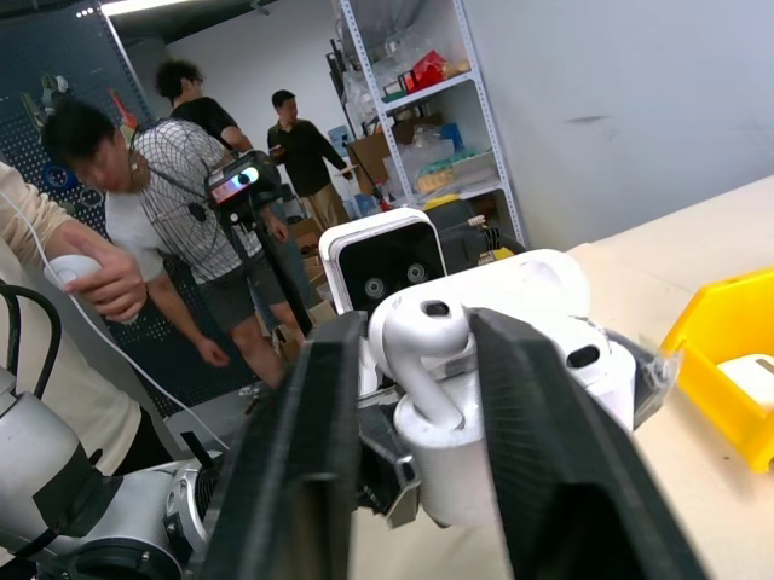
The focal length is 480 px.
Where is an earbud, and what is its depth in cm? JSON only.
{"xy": [420, 326], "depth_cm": 9.7}
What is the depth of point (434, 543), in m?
0.31
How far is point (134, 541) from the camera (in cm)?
25.5
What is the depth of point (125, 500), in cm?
27.1
